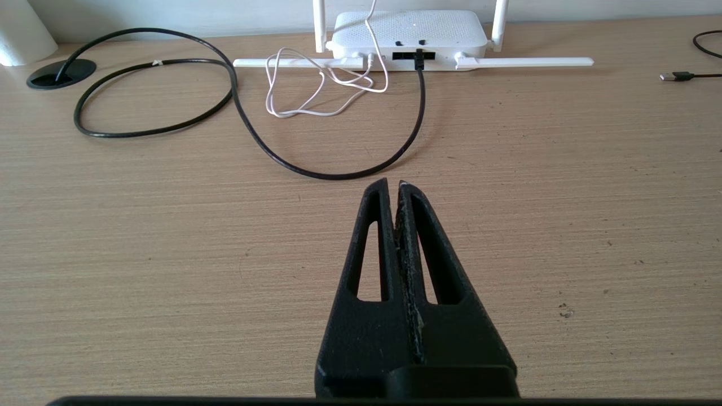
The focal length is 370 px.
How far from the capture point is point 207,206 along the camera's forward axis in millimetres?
340

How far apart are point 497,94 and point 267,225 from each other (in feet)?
1.064

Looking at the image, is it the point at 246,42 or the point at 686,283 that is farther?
the point at 246,42

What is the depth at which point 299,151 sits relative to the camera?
389 mm

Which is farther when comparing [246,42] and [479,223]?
[246,42]

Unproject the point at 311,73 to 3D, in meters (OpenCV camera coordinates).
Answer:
(-0.067, -0.190, 0.494)

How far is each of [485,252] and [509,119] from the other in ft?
0.640

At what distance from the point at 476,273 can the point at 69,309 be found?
1.055 feet

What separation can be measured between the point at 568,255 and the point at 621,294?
0.147 feet

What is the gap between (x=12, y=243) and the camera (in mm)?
326

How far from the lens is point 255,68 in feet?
1.661

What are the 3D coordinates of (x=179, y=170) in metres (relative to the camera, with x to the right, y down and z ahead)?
(-0.188, -0.043, 0.375)

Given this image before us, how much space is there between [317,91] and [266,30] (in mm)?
221

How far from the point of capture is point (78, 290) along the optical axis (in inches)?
11.56

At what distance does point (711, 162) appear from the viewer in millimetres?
364

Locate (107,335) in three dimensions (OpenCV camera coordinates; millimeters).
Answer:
(-188, 91, 270)

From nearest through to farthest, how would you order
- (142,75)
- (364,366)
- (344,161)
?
1. (364,366)
2. (344,161)
3. (142,75)

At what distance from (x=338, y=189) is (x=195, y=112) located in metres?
0.230

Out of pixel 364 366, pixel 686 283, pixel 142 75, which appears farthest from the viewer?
pixel 142 75

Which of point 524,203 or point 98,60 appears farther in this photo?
point 98,60

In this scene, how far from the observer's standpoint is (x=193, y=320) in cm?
27.5

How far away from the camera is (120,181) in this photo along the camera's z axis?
36.7cm

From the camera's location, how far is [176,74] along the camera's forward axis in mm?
510
